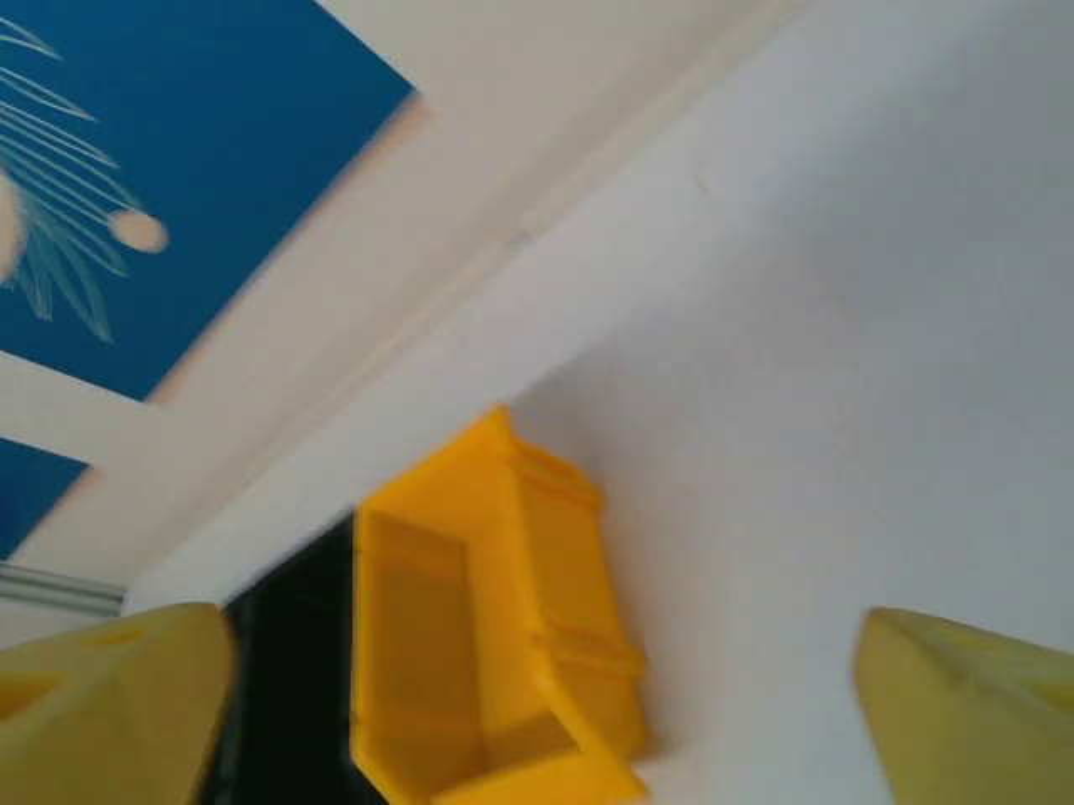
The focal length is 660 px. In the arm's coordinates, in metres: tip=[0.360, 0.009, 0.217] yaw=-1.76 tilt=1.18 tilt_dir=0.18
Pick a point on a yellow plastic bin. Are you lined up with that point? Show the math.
Yellow plastic bin: pixel (497, 669)
Spot straight below the gripper: (939, 747)
Offset right in the picture ≈ -0.206 m
Offset up in the picture ≈ 0.050 m
Picture right, in the arm's axes = (cos(yaw), sin(yaw)) = (cos(-1.76), sin(-1.76)) = (-0.188, -0.982)
Picture up, in the arm's axes = (-sin(yaw), cos(yaw)) = (0.982, -0.188)
Move = offset right × picture right + offset up × picture up = -0.206 × (-0.188, -0.982) + 0.050 × (0.982, -0.188) = (0.088, 0.193) m
Target = tip + move = (0.360, 0.009) + (0.088, 0.193) = (0.448, 0.202) m
Length of the move = √(0.088² + 0.193²) = 0.212 m
Lined up (within 0.02 m)? 0.212 ≥ 0.02, so no
